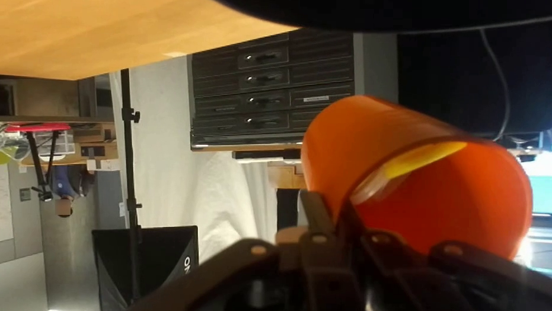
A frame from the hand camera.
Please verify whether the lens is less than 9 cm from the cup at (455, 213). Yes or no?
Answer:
no
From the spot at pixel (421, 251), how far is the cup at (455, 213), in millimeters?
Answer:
22 mm
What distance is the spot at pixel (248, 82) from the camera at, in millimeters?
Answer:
1557 mm
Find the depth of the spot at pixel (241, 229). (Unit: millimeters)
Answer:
2435 mm
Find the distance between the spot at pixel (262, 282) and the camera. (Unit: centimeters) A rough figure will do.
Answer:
12 cm
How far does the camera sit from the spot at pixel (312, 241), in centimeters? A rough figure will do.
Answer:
13 cm
